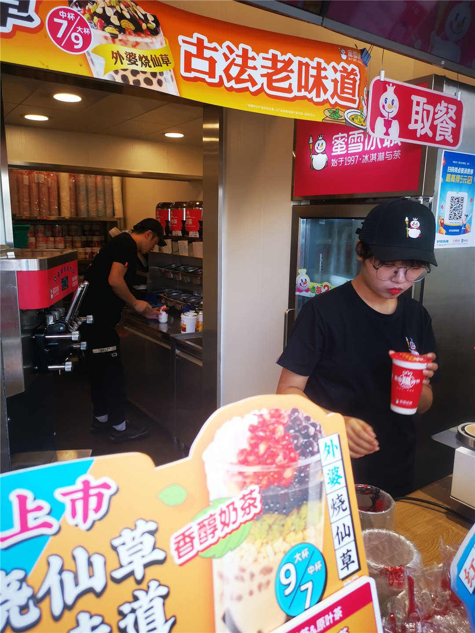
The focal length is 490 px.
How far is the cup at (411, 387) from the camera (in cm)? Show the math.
Edge pixels: (409, 353), (408, 415)
Actual size ≈ 14.6 cm
Size in pixels = √((409 − 408)² + (415 − 353)²) = 62 px
Distance = focal length × actual size ÷ size in pixels = 490 × 14.6 ÷ 62 = 115.4 cm
